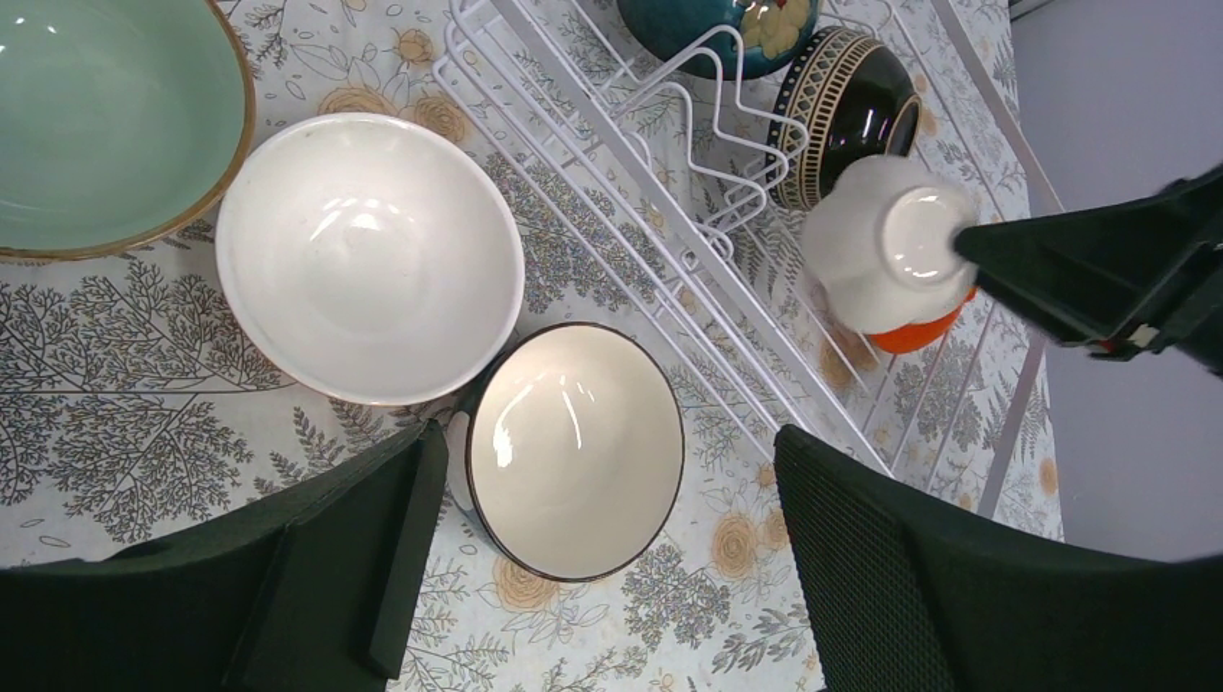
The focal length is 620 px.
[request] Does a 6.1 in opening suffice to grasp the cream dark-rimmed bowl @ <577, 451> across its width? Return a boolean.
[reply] True
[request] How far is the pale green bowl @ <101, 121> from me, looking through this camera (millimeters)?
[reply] Close to 241 mm.
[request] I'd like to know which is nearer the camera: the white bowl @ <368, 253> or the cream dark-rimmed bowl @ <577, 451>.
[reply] The nearer one is the white bowl.
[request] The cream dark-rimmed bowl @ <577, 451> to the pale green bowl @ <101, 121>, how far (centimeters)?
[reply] Around 25.3 cm, point to point.
